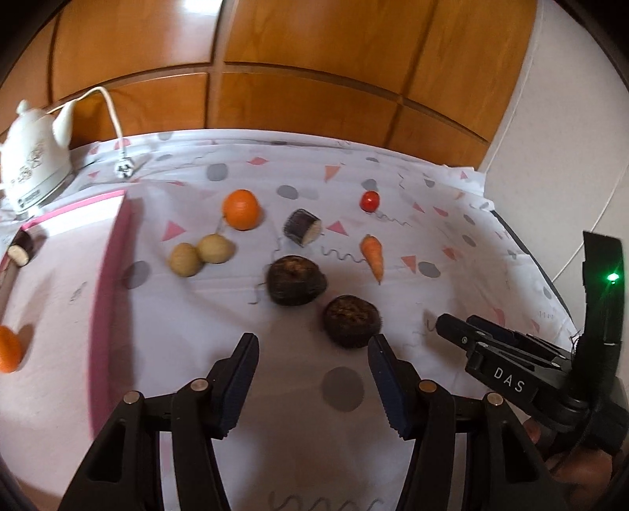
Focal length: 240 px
Question: For pixel x=337, y=223 and pixel x=404, y=368, how much farther from the camera is the first in cm?
Answer: 20.5 centimeters

Question: Looking at this photo, what's the depth of pixel x=430, y=310 in cm?
Answer: 22.3 centimeters

Question: Nearer to camera: pixel x=250, y=79, or pixel x=171, y=312?
Answer: pixel x=171, y=312

Question: I want to know how far pixel x=404, y=368 is from pixel x=156, y=120. In cm, please.
Answer: 52.2 centimeters

Question: Compute the depth of pixel x=125, y=375 in camera coordinates. In cm, please.
Answer: 11.4 centimeters

Question: how far away is pixel x=156, y=120 from the camera in this shot
In cm, please.
Answer: 31.8 centimeters

Question: In the actual world, pixel x=337, y=223 is how far from pixel x=171, y=312 in cm?
Answer: 21.0 centimeters

